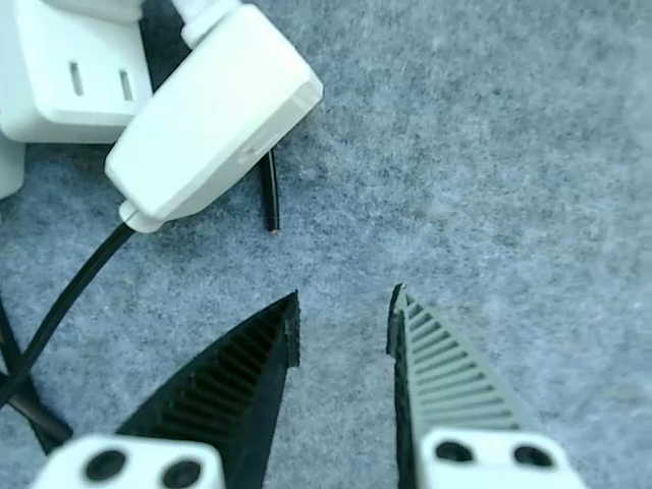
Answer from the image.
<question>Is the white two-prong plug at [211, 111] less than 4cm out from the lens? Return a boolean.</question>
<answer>false</answer>
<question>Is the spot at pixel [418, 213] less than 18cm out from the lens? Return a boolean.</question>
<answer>true</answer>
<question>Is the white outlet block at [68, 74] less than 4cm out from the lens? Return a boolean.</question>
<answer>false</answer>
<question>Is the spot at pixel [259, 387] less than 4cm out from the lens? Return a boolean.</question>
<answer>false</answer>
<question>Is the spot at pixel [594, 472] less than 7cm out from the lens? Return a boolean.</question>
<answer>false</answer>
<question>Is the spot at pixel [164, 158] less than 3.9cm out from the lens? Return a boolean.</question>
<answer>false</answer>
